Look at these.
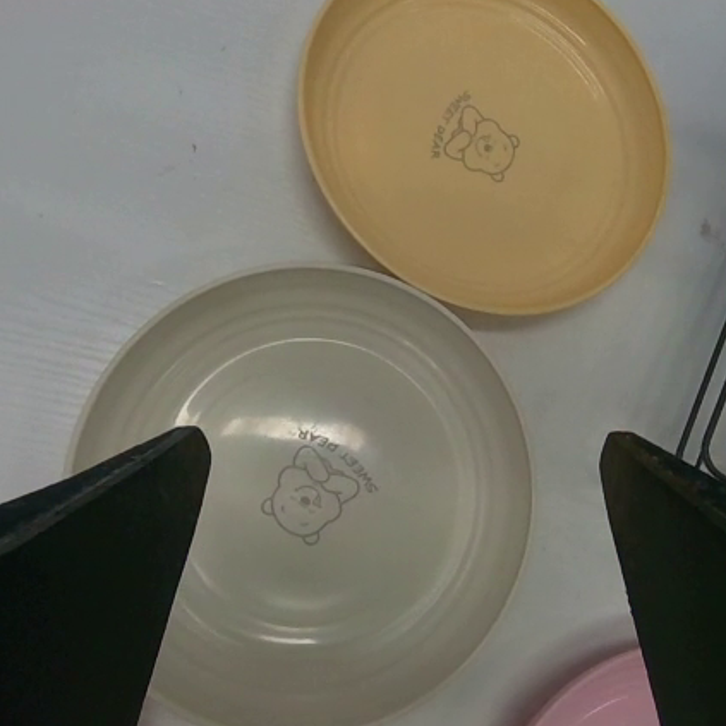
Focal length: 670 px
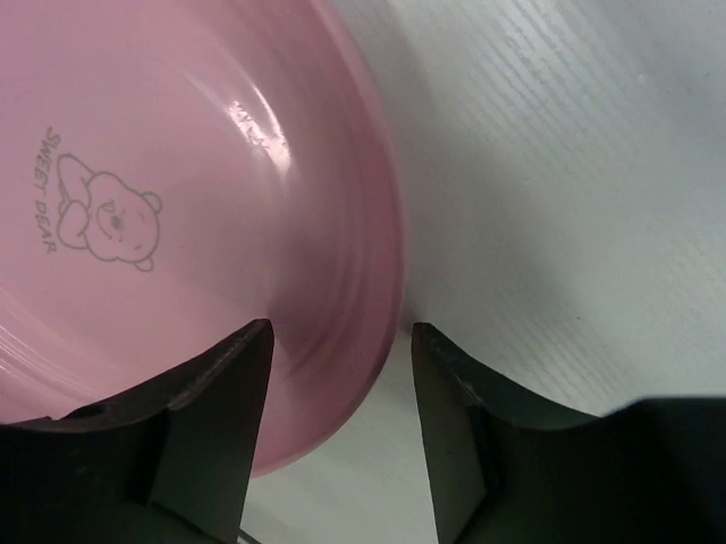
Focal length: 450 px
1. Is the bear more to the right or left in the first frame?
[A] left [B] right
[B] right
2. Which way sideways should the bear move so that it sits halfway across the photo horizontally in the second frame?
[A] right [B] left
[A] right
